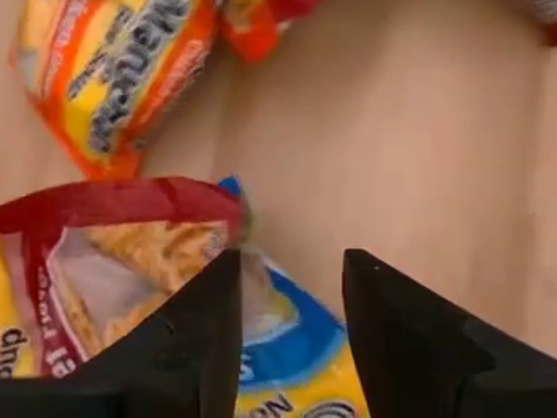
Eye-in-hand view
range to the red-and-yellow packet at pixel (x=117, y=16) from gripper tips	15cm
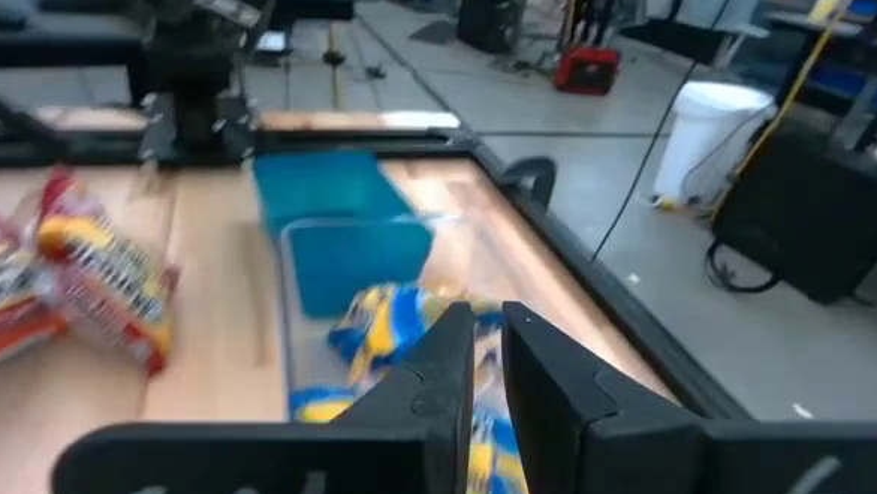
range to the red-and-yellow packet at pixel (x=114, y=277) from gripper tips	30cm
